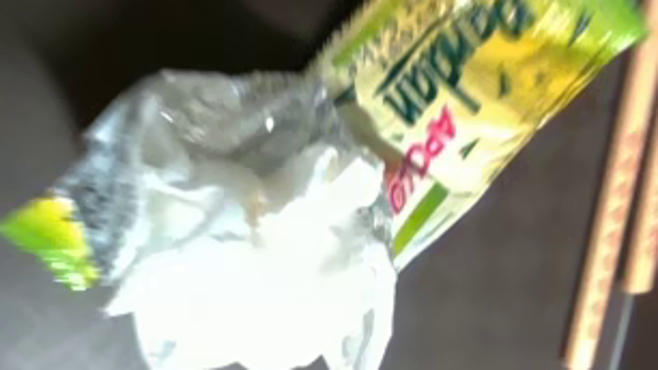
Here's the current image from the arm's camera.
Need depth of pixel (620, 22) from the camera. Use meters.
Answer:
0.181 m from the camera.
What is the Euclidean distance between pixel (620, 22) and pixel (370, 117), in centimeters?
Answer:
Just about 6.4 cm.
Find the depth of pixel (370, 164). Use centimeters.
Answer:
The depth is 15.4 cm.
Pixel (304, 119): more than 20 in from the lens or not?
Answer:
No
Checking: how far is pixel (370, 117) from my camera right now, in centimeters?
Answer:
That's 17.5 cm.
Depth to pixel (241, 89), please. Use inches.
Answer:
About 5.9 in from the camera.
